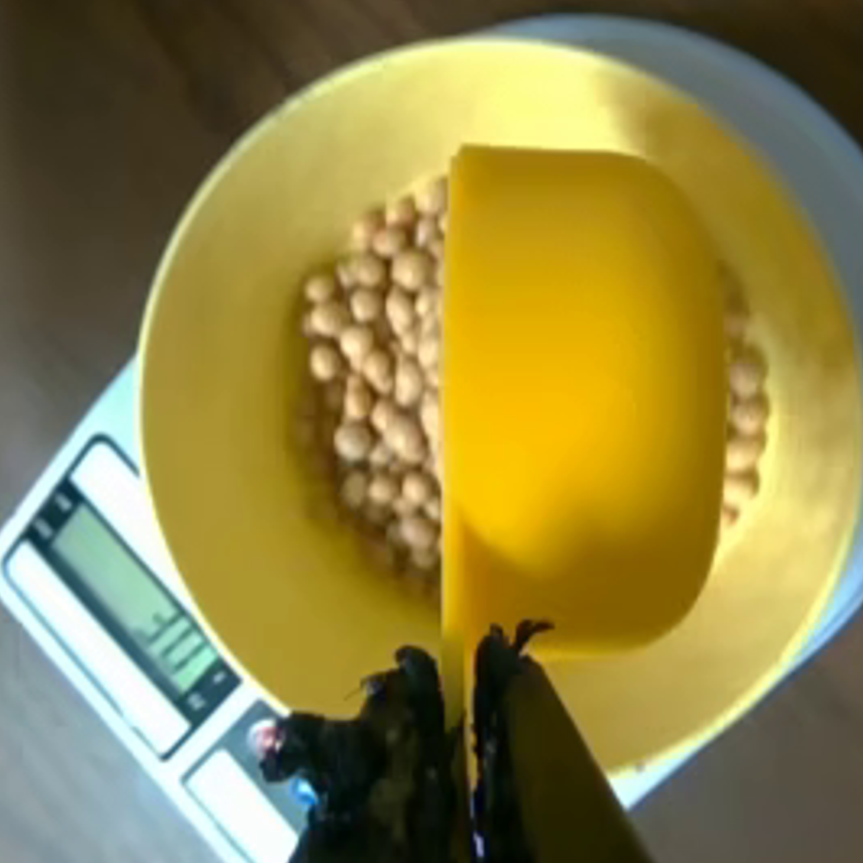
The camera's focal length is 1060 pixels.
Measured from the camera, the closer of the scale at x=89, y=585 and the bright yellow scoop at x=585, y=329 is the bright yellow scoop.
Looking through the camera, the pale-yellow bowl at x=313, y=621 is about 19.5 cm away.
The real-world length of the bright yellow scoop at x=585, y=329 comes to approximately 5.7 cm.
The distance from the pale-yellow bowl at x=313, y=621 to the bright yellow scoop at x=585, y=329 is 10.4 cm.
